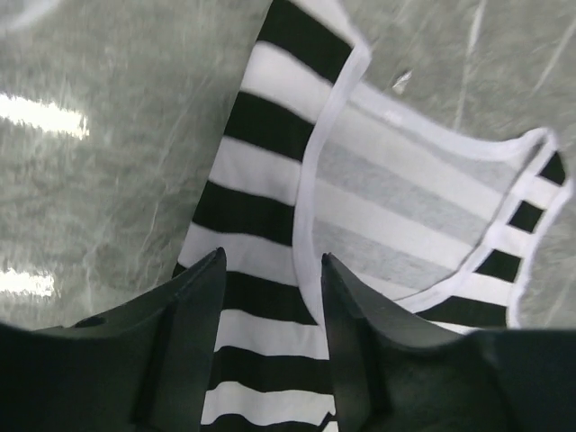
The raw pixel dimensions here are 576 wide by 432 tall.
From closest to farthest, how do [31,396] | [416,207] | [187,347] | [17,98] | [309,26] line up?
[31,396] → [187,347] → [17,98] → [309,26] → [416,207]

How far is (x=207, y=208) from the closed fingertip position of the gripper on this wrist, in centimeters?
3.7

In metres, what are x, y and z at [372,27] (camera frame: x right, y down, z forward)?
(0.041, -0.092, 0.168)

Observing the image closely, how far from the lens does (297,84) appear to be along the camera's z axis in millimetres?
159

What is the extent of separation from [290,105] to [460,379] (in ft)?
0.466

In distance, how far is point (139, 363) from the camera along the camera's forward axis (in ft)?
0.215

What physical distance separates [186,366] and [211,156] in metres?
0.089

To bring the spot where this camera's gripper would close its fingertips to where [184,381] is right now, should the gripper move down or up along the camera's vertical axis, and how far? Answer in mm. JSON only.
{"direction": "down", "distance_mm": 26}

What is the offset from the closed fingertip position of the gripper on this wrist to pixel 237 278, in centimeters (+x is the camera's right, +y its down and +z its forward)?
(-1.8, 1.1, 2.0)

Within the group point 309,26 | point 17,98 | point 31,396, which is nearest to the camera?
point 31,396

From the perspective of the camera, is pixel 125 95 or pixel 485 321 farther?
pixel 485 321

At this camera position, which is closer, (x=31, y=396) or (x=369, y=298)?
(x=31, y=396)

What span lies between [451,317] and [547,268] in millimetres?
100

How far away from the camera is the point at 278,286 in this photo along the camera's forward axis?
0.588 feet

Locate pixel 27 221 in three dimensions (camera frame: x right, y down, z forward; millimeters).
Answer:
(-98, 1, 131)

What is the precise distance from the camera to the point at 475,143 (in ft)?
0.690

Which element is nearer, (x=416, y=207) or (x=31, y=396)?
(x=31, y=396)

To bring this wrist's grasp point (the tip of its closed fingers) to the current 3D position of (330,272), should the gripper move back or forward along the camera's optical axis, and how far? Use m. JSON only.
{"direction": "back", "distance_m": 0.027}

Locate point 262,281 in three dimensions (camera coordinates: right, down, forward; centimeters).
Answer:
(-1.2, 3.1, 17.5)

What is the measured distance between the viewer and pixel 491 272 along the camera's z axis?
244 mm

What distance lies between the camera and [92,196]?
0.454ft

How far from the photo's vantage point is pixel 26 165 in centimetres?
12.8

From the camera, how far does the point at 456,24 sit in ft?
0.611

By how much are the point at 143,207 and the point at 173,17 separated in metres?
0.076

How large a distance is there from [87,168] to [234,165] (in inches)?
2.29

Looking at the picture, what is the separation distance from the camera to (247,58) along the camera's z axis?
5.86 inches
